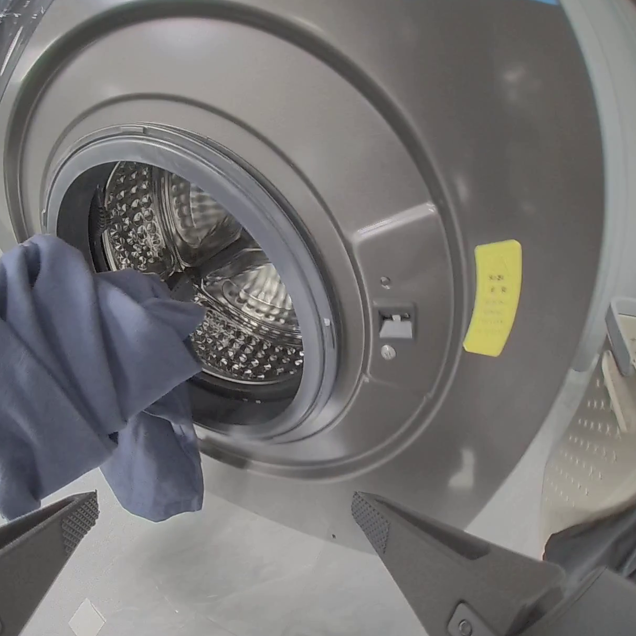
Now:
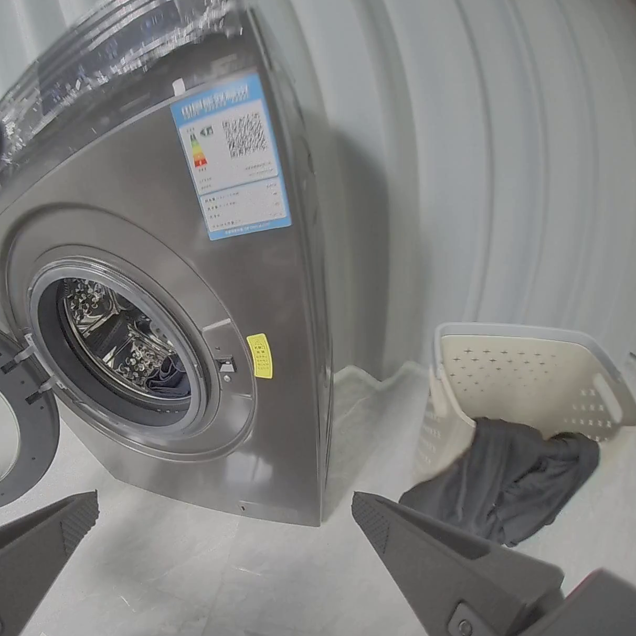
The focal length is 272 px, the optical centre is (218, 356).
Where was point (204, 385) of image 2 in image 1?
[335, 362]
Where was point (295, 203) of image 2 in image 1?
moved
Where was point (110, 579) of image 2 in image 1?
[153, 595]
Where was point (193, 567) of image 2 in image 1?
[256, 598]
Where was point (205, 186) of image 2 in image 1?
out of view
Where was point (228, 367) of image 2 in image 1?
[398, 327]
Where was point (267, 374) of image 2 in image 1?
[493, 347]
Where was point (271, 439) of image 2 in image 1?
[431, 466]
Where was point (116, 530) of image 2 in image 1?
[167, 536]
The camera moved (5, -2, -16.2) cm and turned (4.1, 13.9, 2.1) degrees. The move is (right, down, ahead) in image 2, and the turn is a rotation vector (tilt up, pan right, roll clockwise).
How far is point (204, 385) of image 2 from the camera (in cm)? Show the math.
In image 1: (335, 362)
Lens distortion: too large to triangulate
Depth by eye: about 33.8 cm
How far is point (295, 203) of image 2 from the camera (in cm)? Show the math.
In image 1: it moved, so can't triangulate
Depth by eye: about 17.8 cm
